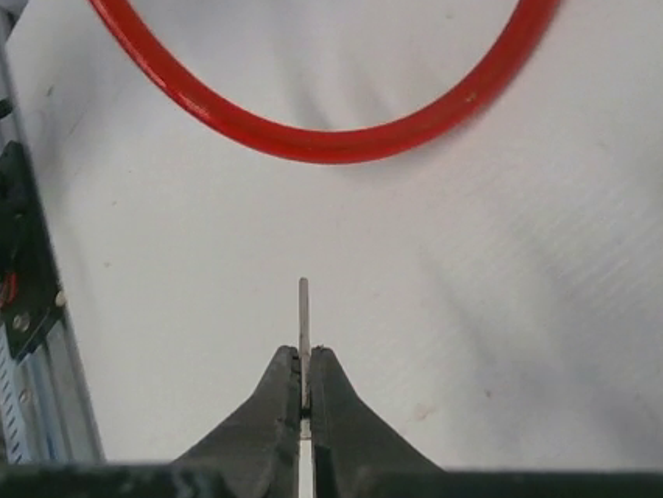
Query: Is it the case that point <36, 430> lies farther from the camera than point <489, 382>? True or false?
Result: true
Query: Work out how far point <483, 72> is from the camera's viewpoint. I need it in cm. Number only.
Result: 23.4
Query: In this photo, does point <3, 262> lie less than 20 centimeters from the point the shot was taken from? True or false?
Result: false
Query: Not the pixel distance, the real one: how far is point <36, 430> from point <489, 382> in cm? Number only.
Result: 34.7
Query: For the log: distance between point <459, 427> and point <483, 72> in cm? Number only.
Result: 13.3
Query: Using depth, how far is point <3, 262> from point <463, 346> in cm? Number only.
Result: 39.1
